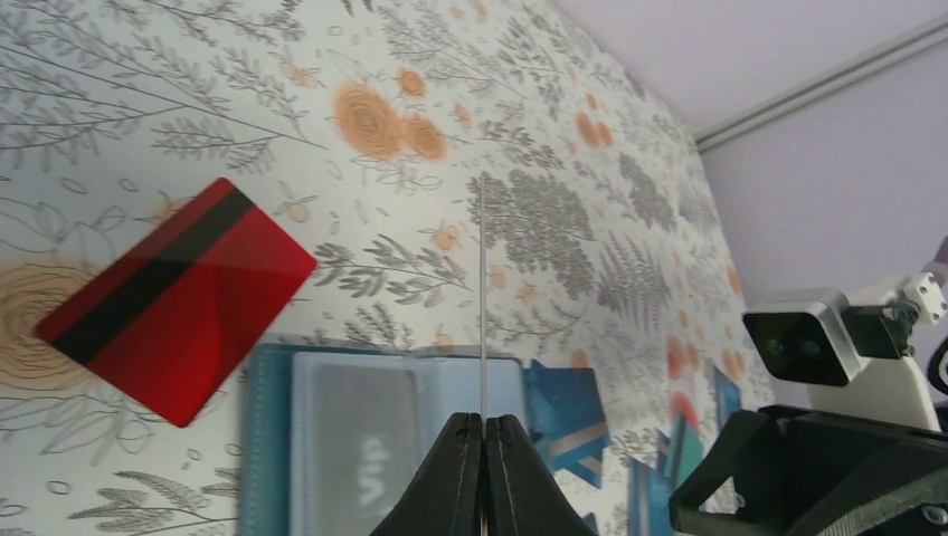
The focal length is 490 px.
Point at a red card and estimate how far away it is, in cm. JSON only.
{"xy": [159, 326], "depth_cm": 16.5}
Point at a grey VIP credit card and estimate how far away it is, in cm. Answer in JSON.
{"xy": [367, 446], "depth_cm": 19.1}
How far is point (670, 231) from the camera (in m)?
0.564
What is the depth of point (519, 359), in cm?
29.8
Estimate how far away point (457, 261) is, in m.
0.285
